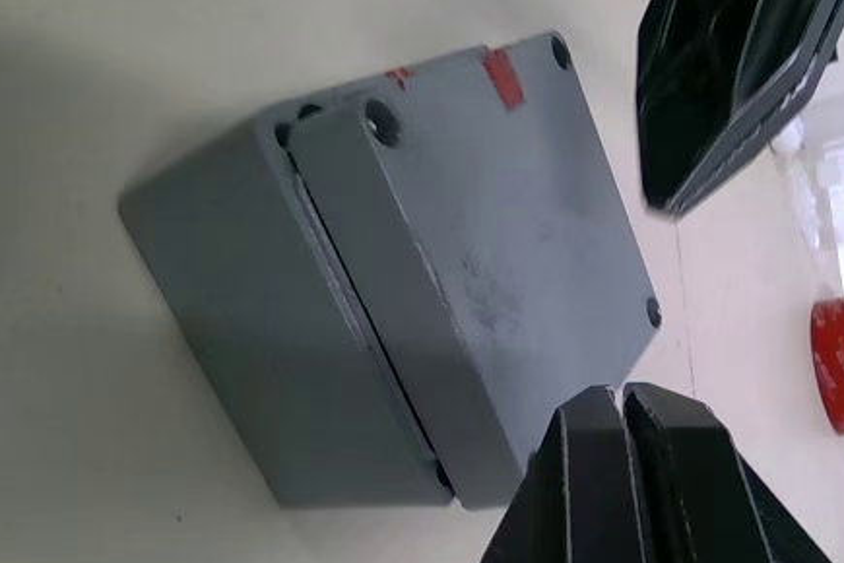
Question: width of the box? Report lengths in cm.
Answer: around 9.2 cm

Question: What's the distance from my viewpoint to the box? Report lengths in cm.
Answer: around 11.9 cm

